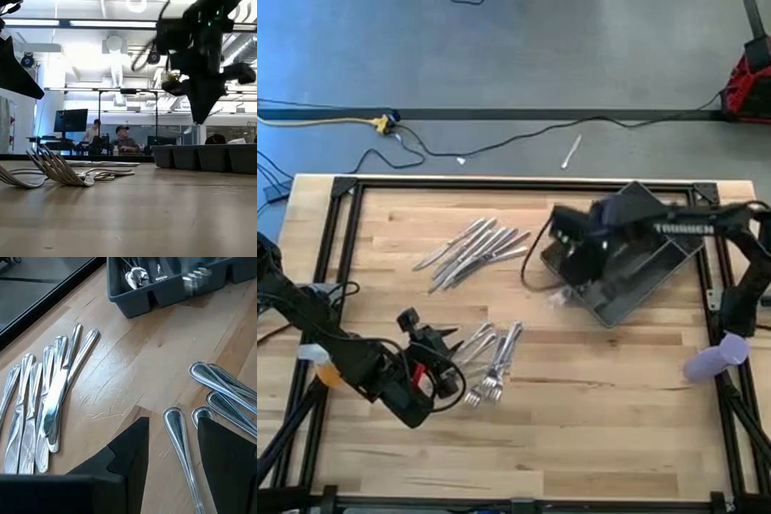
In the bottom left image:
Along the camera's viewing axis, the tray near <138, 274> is 16 in out.
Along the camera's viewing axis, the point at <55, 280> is 117 in out.
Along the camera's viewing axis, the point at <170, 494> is 7 in out.
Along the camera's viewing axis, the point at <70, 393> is 12 in out.
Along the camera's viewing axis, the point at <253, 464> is 2 in out.
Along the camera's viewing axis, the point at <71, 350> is 14 in out.
